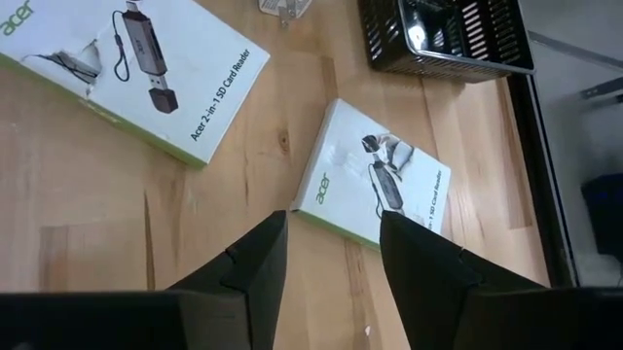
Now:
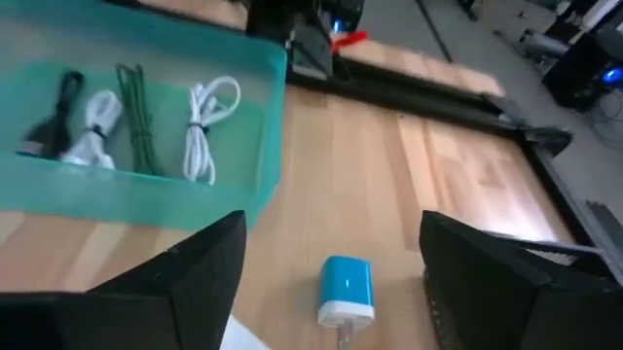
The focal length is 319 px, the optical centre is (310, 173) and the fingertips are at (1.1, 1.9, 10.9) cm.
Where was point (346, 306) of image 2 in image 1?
out of view
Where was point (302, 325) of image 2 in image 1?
[244, 10]
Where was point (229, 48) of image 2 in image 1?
out of view
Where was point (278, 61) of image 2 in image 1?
out of view
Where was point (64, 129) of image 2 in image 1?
out of view
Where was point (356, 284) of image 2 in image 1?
out of view
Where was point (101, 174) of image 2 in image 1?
out of view
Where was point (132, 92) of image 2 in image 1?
out of view
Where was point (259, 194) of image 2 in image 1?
out of view
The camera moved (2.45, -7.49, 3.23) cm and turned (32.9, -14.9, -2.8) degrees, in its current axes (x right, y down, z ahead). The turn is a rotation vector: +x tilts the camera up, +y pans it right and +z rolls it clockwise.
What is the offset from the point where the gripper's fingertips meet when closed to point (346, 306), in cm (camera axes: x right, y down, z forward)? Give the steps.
Match in image 1: out of view, so can't triangulate
Estimated depth ≈ 19.6 cm
Right of the camera = (x − centre x) × depth / focal length = (346 − 310) × 19.6 / 319 = 2.2 cm
Down from the camera = (y − centre y) × depth / focal length = (306 − 173) × 19.6 / 319 = 8.2 cm
From the fingertips = (right, down, depth) − fingertips = (2.2, 8.2, 19.6) − (1.1, 1.9, 10.9) = (1.1, 6.3, 8.7) cm
Would the fingertips close on that exact spot? no
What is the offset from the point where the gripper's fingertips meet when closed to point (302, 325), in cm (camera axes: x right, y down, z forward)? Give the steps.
Match in image 1: (244, 10)
Lens distortion: small
Corrected for the turn = (244, 10) rotated by (-32.9, 14.9, 2.8) degrees = (335, 207)
Shift in y = 207 − 325 = -118 px
Pixels from centre = 207 − 173 = 34 px
Depth = (focal length × move down − pixels from centre × move ahead) / shift = (319 × (-7.49) − 34 × 3.23) / (-118) = (-2389.31 − 109.82) / (-118) = -2499.13 / (-118) = 21.2 cm
Right of the camera = (x − centre x) × depth / focal length = (302 − 310) × 21.2 / 319 = -0.5 cm
Down from the camera = (y − centre y) × depth / focal length = (325 − 173) × 21.2 / 319 = 10.1 cm
From the fingertips = (right, down, depth) − fingertips = (-0.5, 10.1, 21.2) − (1.1, 1.9, 10.9) = (-1.6, 8.2, 10.3) cm
Would the fingertips close on that exact spot? no
